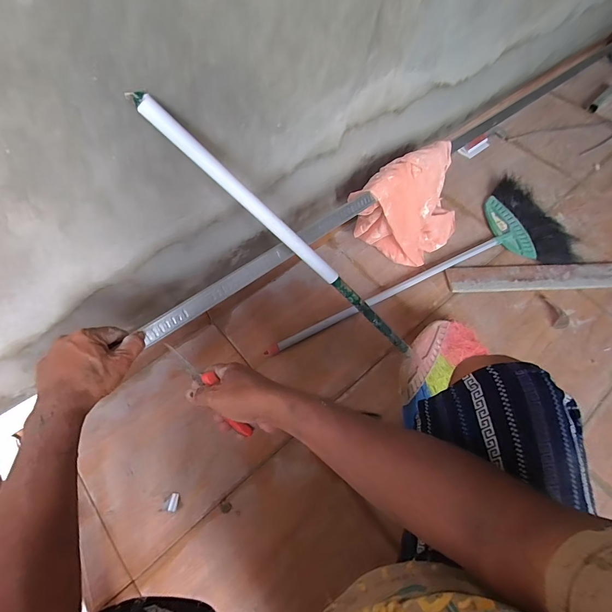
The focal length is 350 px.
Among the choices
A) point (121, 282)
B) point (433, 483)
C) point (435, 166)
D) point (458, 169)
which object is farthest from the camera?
point (458, 169)

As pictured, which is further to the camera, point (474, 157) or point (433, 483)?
point (474, 157)

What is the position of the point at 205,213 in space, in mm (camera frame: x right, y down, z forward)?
(-174, -160, 604)

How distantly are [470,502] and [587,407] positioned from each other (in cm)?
69.8

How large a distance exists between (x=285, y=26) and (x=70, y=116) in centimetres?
30.0

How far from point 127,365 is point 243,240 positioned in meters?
0.38

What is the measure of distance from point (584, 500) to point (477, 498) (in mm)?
141

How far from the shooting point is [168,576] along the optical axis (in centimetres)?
61.9

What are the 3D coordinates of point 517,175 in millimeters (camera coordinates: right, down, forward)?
(664, -410, 1099)

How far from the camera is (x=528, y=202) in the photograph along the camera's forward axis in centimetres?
106.8

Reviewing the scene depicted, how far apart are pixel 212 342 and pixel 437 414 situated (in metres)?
0.57

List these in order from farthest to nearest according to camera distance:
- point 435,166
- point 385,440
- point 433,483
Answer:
point 435,166
point 385,440
point 433,483

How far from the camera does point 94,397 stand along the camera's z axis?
402 mm

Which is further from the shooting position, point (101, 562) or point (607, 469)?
point (607, 469)

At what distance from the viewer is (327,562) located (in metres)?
0.64

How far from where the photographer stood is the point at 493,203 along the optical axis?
1.06 meters

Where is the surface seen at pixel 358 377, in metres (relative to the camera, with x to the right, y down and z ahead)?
(0.121, 0.165, 0.810)

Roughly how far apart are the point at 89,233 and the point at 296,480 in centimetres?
56.8

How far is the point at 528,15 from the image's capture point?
3.024 ft

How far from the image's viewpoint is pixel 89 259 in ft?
1.70

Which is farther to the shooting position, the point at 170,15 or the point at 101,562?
the point at 101,562

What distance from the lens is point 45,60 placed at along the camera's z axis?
1.087 ft

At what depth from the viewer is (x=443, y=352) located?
2.572 ft
